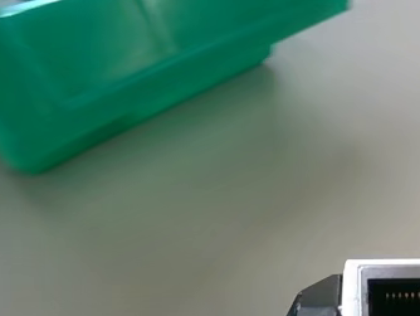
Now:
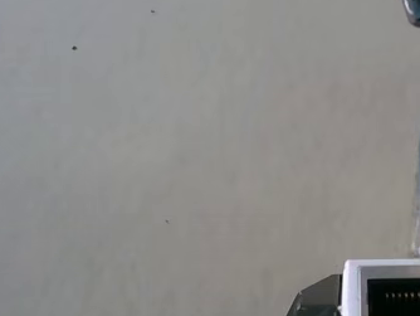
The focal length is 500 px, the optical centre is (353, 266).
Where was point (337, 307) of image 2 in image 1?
on the gripper
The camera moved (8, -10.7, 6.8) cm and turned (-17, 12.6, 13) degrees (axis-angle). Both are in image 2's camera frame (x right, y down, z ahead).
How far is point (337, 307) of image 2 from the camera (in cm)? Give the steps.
Match in image 1: it moves with the camera, so can't triangulate
Depth by eye ~ 7.7 cm
